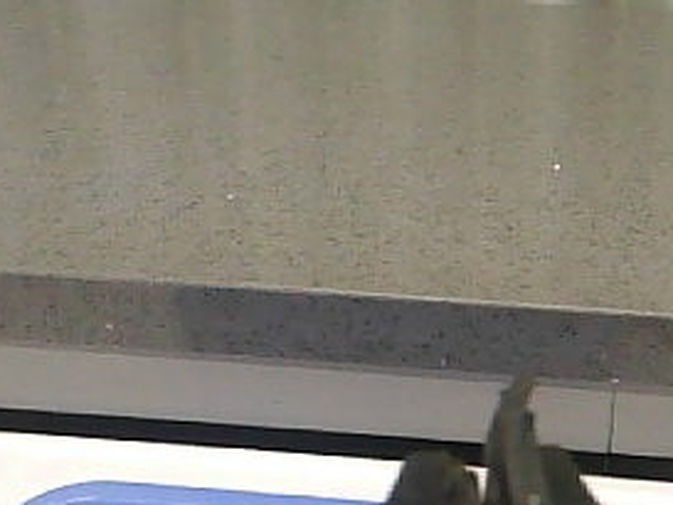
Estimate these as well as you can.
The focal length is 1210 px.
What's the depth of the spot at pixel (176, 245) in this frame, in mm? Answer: Around 658 mm.
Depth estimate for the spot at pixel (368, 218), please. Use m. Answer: Its depth is about 0.683 m.
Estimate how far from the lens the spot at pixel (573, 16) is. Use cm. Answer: Roughly 110.7 cm from the viewpoint.
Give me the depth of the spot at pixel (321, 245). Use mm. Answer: Close to 653 mm.
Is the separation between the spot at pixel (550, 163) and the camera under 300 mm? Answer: no
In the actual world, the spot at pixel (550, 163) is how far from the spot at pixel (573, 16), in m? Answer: The distance is about 0.395 m.
